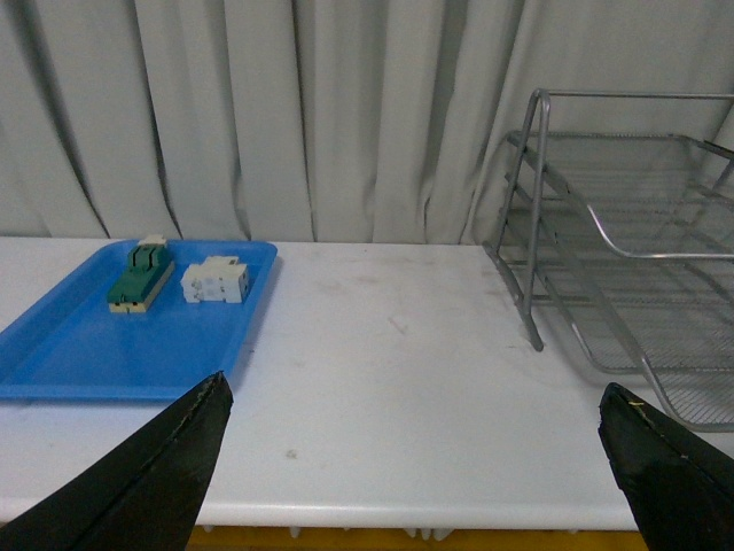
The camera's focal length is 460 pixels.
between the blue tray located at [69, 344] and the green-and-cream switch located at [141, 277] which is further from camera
The green-and-cream switch
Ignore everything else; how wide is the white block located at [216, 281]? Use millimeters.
About 84 millimeters
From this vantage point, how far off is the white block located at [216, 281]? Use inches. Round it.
About 23 inches
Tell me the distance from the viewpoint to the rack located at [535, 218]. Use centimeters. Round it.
About 52 centimeters
